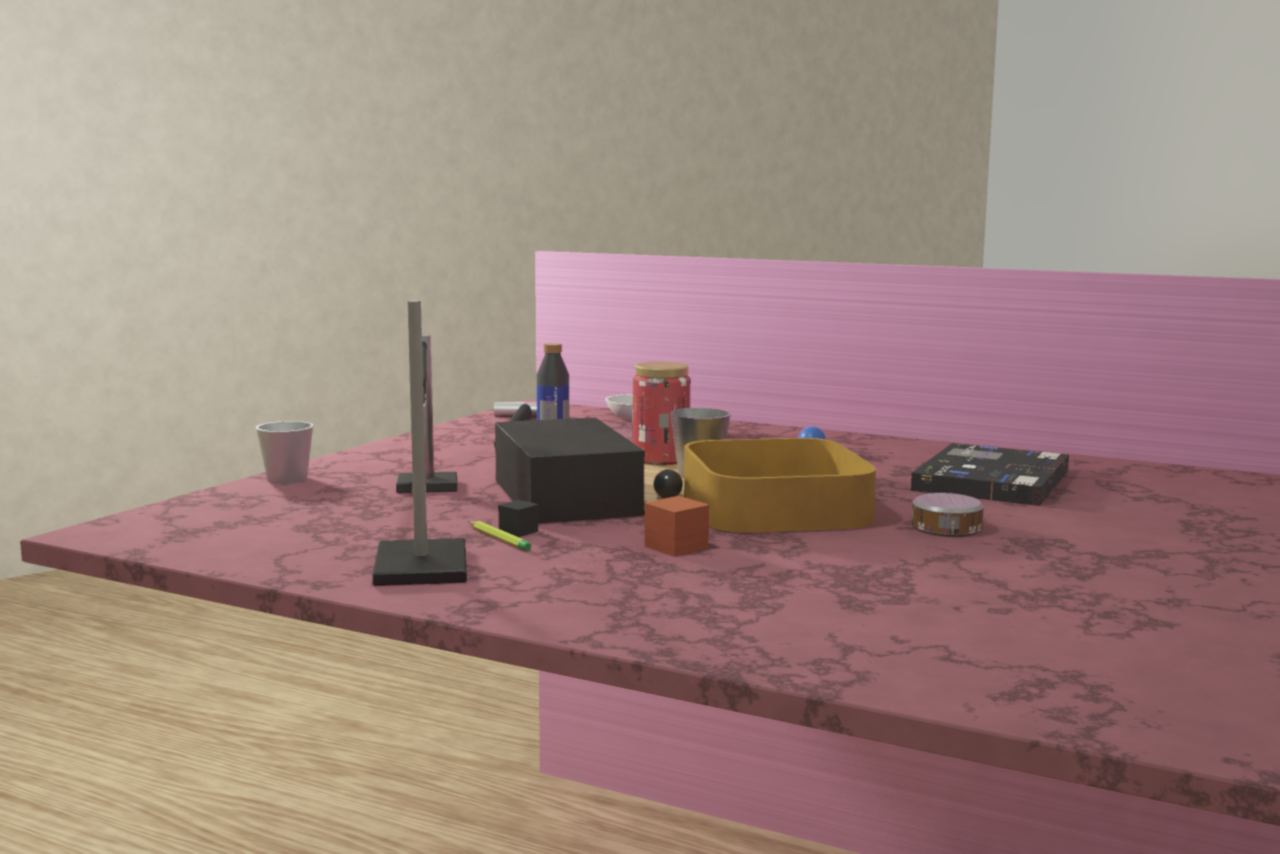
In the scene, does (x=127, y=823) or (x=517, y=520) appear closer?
(x=517, y=520)

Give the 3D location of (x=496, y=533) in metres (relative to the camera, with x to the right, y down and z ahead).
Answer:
(-0.169, 0.125, 1.490)

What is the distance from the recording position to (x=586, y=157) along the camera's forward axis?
5.00 metres

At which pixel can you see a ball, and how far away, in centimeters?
[668,483], 165.8 centimeters

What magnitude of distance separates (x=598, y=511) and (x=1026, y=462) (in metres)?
0.65

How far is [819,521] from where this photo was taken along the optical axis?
60.41 inches

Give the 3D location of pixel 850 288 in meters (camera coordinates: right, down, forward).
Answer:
(0.360, -0.237, 2.169)

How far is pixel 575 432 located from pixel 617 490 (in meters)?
0.14

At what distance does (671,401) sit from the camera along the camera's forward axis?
1.86 m

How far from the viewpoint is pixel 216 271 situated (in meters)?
4.16

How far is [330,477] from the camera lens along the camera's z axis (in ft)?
5.89

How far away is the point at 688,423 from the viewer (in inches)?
69.43

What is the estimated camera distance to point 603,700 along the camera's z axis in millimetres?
2545

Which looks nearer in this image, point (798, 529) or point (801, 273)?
point (798, 529)

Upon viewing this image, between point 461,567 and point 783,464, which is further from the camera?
point 783,464

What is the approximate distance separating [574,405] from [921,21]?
4430mm

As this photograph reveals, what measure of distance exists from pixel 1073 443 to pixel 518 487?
954 mm

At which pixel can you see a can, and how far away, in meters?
(947, 514), 1.510 meters

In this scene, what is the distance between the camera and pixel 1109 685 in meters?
1.07
